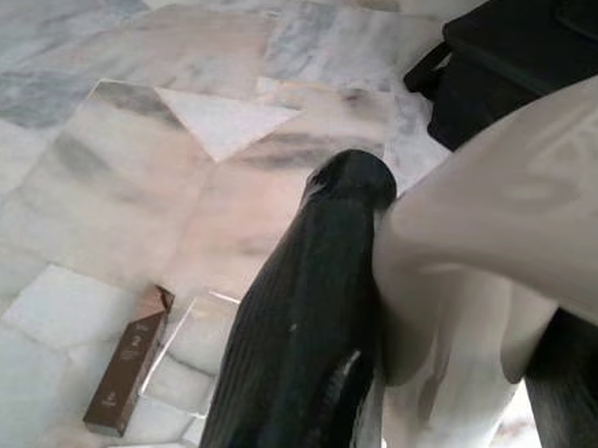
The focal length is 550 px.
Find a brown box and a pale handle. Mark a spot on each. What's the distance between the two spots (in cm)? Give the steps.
Brown box: at (124, 372), depth ~ 73.0 cm
Pale handle: at (571, 247), depth ~ 8.1 cm
Offset in the image plane ~ 43.6 cm
Depth offset = 73.0 - 8.1 = 64.9 cm
Straight-line distance = sqrt(offset in the image plane**2 + depth offset**2) = sqrt(43.6**2 + 64.9**2) = 78.2 cm
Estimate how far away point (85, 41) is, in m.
1.24
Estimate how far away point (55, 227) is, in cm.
91.2
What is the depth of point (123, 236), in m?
0.91
